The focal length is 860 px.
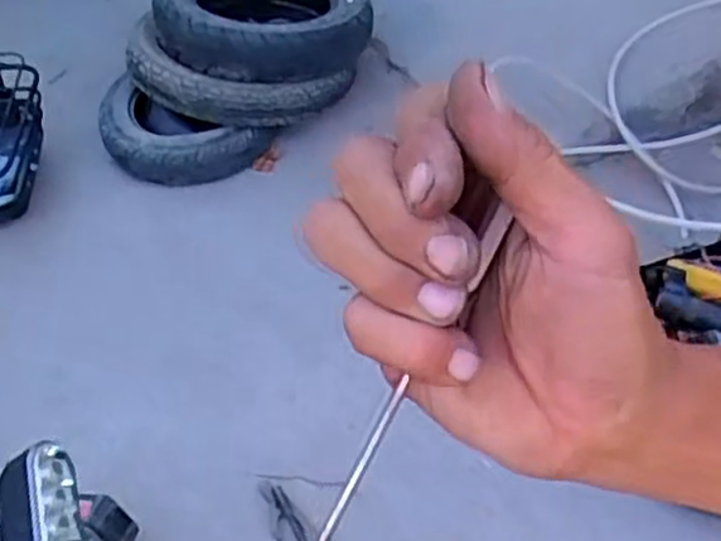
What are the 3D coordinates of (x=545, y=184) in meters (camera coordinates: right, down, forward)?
(0.053, -0.025, 0.247)

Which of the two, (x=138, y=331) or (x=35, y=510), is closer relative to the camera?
(x=35, y=510)

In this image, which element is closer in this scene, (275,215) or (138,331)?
(138,331)

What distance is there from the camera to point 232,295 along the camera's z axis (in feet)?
4.279

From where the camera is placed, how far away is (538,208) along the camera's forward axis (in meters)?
0.250

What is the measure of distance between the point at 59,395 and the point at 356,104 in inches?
26.87

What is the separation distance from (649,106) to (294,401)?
78.3 cm

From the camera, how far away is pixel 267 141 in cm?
139.8

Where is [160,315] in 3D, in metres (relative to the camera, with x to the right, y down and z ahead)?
(-0.296, 0.067, 1.263)

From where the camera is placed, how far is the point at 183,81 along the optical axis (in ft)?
4.433

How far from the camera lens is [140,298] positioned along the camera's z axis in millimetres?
1269

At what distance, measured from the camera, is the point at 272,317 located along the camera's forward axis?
129.2 cm

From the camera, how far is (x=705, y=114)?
4.803 ft

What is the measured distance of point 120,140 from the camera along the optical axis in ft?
4.596

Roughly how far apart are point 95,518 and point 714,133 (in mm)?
1080

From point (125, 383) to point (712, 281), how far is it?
759 millimetres

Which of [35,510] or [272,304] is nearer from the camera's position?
[35,510]

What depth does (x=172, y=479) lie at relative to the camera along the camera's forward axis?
107.7 cm

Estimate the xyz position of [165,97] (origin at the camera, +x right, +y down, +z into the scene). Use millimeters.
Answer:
(-318, -282, 1377)

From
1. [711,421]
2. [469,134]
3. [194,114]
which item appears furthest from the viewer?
[194,114]

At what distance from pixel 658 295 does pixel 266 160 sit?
2.174 ft

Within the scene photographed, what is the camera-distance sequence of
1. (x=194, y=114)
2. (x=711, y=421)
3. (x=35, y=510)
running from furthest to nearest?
(x=194, y=114) → (x=35, y=510) → (x=711, y=421)

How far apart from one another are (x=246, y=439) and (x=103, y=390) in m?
0.203
